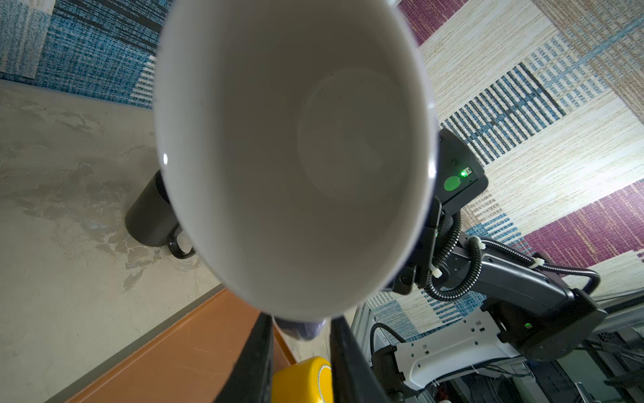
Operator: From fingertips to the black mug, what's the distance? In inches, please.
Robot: 13.0 inches
